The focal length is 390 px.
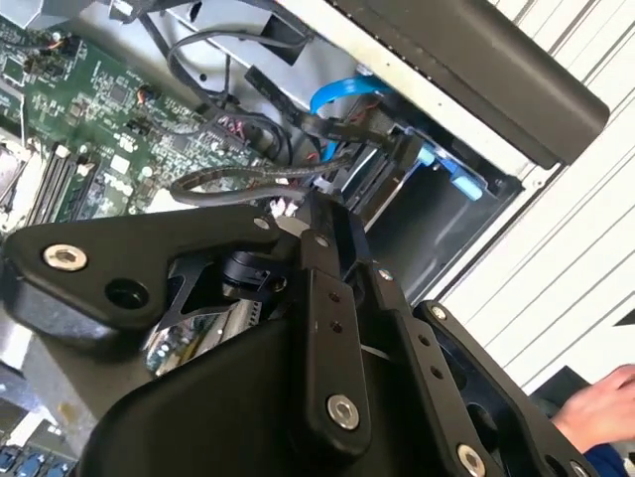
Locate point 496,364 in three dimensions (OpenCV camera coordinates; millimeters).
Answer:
(49, 35, 106)

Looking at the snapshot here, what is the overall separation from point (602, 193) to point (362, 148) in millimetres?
266

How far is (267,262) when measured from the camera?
0.350 ft

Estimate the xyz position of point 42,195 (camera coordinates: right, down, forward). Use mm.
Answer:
(-240, -36, 341)

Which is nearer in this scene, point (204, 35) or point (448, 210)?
point (204, 35)

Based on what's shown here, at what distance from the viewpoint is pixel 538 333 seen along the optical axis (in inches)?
16.43

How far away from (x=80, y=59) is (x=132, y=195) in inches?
4.48

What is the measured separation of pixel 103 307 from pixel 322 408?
1.58 inches

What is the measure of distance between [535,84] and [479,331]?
31.2 centimetres

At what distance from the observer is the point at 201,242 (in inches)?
3.63

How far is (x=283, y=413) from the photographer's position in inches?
2.71

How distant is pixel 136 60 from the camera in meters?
0.317

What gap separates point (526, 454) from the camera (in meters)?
0.081

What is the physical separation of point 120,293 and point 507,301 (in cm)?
40.7

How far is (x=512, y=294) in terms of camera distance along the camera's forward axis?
39.8 cm

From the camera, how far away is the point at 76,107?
32.0 cm

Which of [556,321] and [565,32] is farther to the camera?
[556,321]

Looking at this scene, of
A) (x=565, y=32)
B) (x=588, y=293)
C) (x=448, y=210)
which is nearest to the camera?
(x=448, y=210)

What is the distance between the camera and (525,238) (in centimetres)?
37.2

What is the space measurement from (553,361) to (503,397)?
419 mm

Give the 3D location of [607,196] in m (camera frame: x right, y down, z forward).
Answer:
(0.263, -0.036, 0.350)

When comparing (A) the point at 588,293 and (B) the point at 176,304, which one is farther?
(A) the point at 588,293

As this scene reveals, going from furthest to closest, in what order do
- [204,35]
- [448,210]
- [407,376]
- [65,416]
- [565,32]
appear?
[565,32] > [448,210] > [204,35] > [407,376] > [65,416]
